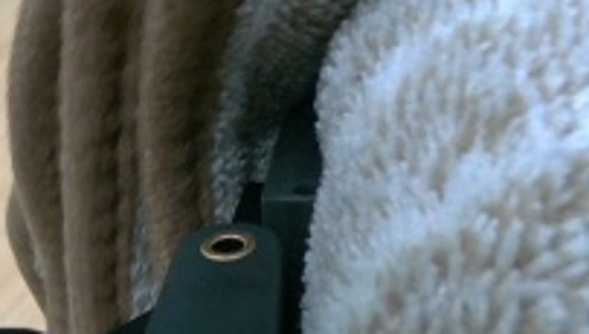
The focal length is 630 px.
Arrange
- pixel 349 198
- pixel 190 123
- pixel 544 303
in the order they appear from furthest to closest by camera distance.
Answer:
pixel 190 123 → pixel 349 198 → pixel 544 303

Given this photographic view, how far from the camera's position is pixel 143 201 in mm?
106

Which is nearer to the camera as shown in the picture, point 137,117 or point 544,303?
point 544,303

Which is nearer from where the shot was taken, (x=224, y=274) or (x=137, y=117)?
(x=224, y=274)

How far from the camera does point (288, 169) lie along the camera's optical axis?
94 millimetres

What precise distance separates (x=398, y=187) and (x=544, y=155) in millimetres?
17

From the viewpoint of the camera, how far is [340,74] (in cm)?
8.5

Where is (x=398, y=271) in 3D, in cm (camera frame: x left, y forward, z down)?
(-1.1, 6.5, 1.1)

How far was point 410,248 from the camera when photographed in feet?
0.215

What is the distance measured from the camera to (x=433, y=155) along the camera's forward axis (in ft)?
0.223

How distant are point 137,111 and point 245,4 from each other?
0.081 feet

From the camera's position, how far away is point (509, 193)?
0.060m

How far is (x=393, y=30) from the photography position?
80mm

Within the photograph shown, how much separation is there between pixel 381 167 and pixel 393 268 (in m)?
0.013

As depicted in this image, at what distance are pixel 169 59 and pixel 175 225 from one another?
0.028 metres

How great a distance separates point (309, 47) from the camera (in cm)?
9.3

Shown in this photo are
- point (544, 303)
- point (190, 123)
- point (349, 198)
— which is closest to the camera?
point (544, 303)

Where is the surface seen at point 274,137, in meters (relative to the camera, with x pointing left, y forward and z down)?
(0.003, 0.103, -0.005)

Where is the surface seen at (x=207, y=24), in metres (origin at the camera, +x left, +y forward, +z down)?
(0.012, 0.087, -0.019)

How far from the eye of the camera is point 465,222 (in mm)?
62

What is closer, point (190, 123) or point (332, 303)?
point (332, 303)
